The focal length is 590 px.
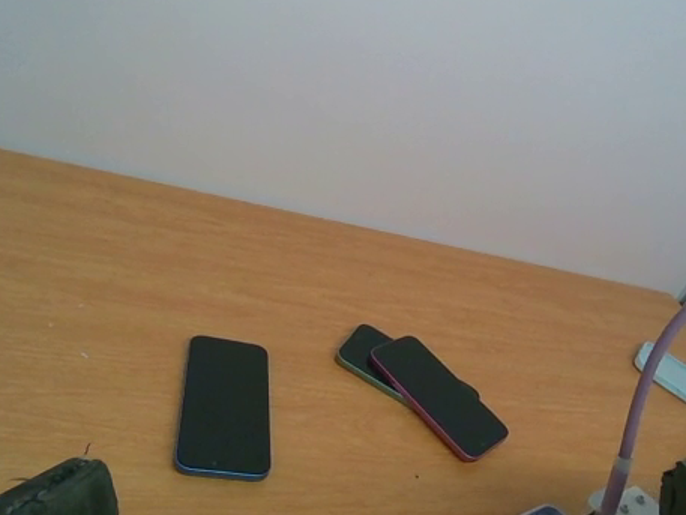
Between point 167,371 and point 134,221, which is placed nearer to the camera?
point 167,371

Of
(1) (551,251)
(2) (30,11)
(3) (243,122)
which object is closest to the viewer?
(2) (30,11)

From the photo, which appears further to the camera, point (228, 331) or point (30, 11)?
point (30, 11)

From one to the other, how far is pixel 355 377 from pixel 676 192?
2.057 feet

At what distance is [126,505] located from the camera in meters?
0.39

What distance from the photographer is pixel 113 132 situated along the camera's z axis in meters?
0.71

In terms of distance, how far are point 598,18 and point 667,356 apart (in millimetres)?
461

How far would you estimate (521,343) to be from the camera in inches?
28.15

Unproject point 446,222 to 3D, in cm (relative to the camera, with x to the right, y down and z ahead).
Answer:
(15.1, -5.0, 84.9)

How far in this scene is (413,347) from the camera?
24.14 inches

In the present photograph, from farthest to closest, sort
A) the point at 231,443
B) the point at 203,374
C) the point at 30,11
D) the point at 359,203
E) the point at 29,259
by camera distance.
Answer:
the point at 359,203
the point at 30,11
the point at 29,259
the point at 203,374
the point at 231,443

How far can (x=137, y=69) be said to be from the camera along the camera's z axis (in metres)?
0.67

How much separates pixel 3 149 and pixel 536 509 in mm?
678

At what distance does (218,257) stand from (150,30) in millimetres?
249

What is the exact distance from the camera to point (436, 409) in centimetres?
54.9

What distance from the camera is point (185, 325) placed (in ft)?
1.82

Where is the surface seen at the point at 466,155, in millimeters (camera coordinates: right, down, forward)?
(166, -136, 786)

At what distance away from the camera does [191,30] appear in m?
0.65

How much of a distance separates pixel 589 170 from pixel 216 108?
516mm

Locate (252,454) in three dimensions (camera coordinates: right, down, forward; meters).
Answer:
(-0.068, 0.151, 0.448)

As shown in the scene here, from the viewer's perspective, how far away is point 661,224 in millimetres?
908

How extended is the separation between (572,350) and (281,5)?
54.1 centimetres

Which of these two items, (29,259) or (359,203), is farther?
(359,203)
